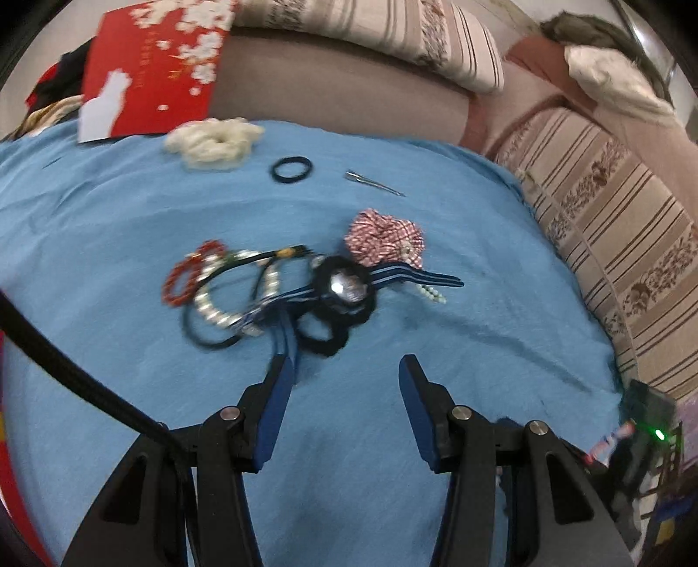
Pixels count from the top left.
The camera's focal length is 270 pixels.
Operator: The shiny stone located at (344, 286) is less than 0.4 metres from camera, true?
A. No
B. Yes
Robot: B
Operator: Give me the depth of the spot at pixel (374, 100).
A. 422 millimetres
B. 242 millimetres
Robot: A
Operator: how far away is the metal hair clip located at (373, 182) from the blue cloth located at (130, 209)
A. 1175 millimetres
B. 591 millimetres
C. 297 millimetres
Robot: C
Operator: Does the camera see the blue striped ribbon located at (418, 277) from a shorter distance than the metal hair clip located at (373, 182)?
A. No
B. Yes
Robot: B
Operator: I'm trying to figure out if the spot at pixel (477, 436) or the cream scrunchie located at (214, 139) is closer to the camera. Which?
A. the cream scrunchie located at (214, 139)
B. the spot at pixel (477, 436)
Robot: B
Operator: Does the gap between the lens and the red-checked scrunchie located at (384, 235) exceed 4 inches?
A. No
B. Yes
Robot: B
